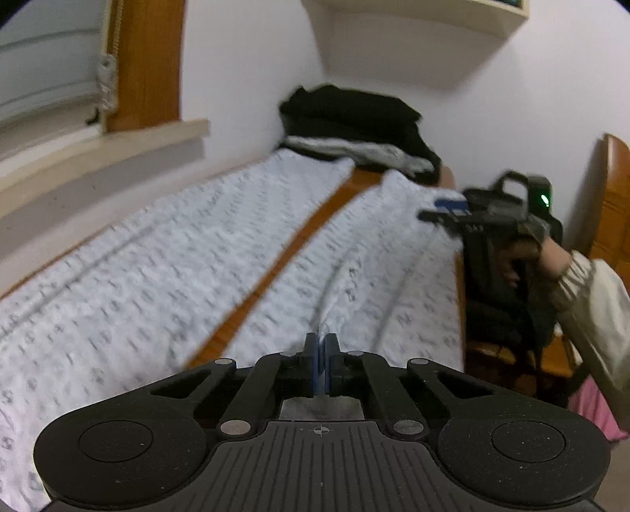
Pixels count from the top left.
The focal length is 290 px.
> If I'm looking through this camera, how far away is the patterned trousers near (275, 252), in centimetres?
28.7
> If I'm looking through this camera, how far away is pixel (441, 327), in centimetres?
21.2
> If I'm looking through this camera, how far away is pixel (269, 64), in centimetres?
53.8
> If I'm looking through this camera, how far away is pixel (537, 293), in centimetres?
34.0
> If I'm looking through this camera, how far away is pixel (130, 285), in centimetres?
21.6
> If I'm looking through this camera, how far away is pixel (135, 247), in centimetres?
26.8
